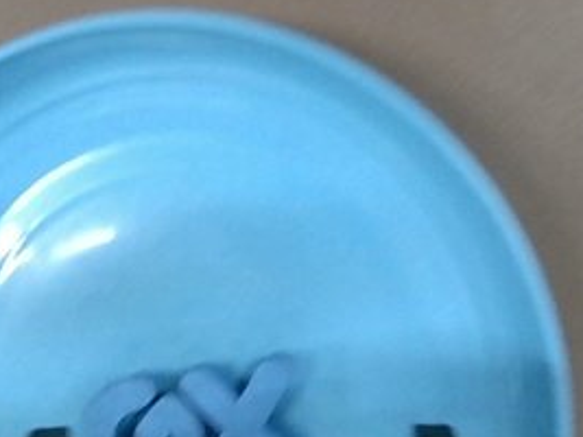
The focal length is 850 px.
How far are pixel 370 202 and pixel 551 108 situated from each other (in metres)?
0.054

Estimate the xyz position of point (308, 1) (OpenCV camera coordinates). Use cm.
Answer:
(0.5, -6.0, 22.8)

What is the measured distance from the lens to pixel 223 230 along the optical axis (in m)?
0.230

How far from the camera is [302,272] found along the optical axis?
0.229 meters

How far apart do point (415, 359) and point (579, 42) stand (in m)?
0.094

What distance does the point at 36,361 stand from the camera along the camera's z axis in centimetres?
24.0

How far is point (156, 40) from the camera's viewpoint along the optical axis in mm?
213

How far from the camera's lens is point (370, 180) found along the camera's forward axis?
221mm

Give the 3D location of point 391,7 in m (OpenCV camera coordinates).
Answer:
(0.027, -0.057, 0.225)

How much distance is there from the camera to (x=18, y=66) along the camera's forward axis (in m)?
0.213

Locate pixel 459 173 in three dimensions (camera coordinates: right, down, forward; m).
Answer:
(0.041, -0.011, 0.208)

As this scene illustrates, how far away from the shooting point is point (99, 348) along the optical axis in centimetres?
23.8

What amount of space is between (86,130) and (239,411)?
8.6 centimetres

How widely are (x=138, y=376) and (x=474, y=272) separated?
0.309 feet

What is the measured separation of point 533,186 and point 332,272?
58 millimetres

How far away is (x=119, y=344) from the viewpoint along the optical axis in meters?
0.237

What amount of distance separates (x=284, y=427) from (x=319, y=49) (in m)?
0.101

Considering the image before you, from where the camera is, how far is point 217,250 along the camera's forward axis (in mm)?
231
